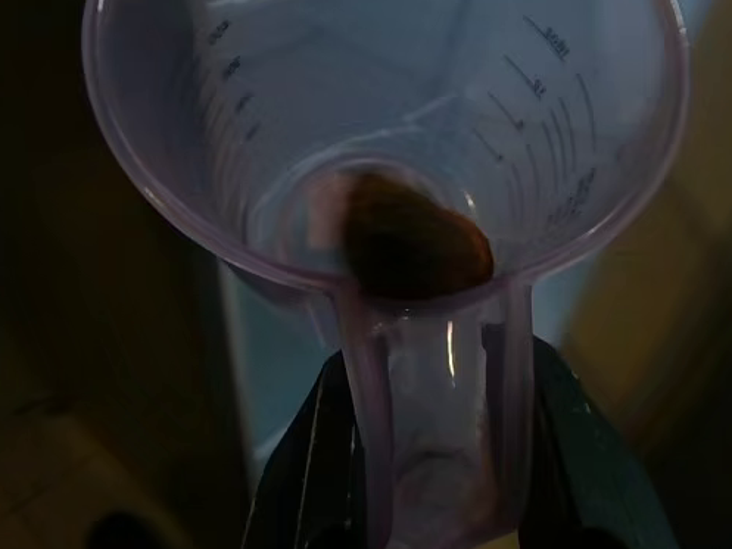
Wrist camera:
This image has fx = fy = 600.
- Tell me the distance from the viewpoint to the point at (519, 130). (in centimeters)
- 14.5 centimeters
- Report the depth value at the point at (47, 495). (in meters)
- 0.856 meters
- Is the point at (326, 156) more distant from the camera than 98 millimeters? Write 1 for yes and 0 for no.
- 1
